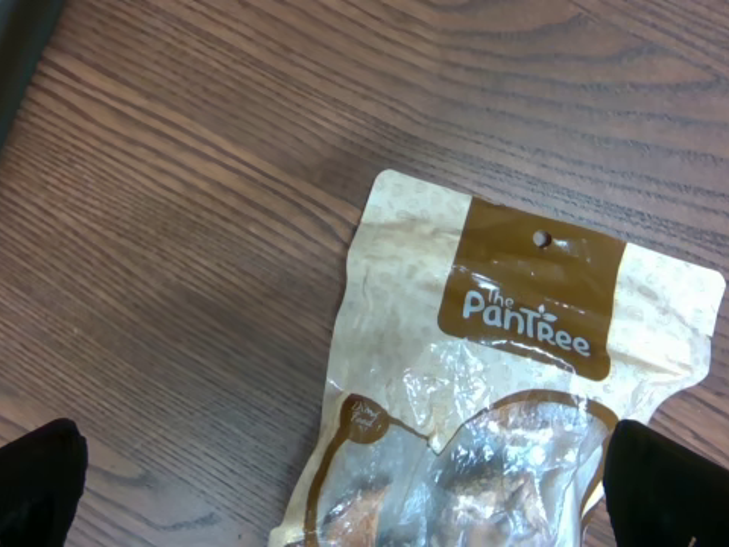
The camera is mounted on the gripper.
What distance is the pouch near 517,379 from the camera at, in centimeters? 19.8 centimeters.
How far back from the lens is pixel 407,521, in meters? Close to 0.206 meters.
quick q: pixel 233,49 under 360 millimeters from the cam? yes
